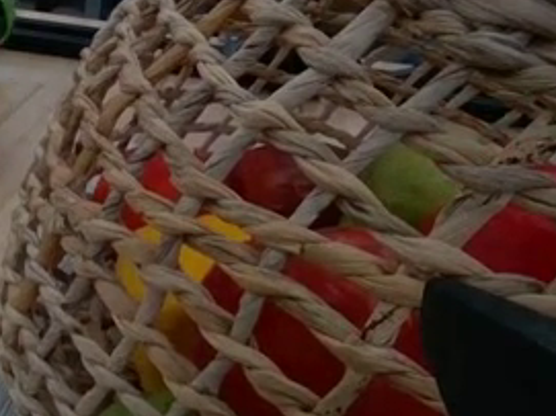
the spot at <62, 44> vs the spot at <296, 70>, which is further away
the spot at <62, 44>
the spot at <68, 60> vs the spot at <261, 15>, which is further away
the spot at <68, 60>
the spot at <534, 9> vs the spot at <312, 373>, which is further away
the spot at <312, 373>
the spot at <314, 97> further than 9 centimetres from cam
yep
